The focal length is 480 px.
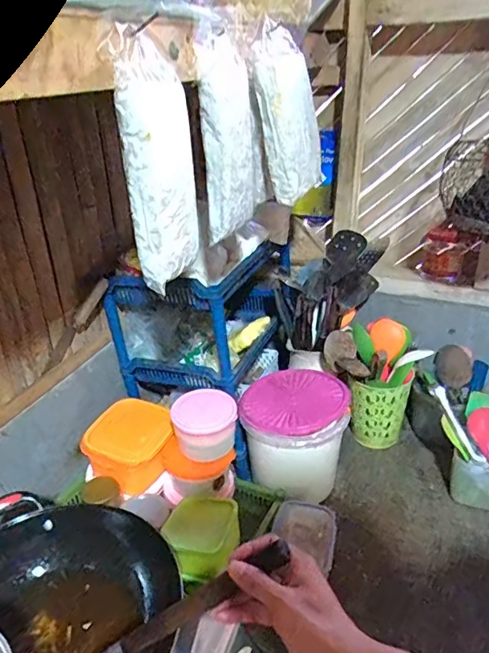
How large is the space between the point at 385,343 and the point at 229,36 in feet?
2.254

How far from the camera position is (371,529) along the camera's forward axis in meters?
0.894

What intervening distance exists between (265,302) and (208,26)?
0.693 metres

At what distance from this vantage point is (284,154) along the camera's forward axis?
719 millimetres

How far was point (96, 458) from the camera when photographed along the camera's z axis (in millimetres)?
860

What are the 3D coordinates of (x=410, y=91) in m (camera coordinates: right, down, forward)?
(0.330, -0.467, 0.964)

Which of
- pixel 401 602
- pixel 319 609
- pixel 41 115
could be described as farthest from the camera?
pixel 401 602

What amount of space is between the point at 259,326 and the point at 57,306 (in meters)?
0.414

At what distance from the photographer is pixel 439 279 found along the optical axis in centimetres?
109.9

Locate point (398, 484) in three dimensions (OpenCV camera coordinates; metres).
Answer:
(0.315, 0.323, 0.991)

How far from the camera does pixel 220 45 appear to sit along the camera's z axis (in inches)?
23.22

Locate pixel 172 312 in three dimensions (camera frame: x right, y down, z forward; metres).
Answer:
(-0.153, -0.030, 1.034)

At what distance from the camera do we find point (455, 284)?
1079mm

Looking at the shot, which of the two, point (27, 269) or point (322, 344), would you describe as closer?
point (27, 269)

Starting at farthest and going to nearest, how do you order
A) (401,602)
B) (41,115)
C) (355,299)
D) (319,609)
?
(355,299) → (401,602) → (41,115) → (319,609)

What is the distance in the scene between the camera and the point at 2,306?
2.445 ft

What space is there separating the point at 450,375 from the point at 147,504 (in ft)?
2.366

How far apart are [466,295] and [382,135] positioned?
0.403 metres

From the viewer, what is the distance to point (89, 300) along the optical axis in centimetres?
90.3

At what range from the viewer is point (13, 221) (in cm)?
74.0

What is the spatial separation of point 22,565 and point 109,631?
0.154 meters

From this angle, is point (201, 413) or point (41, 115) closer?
point (41, 115)
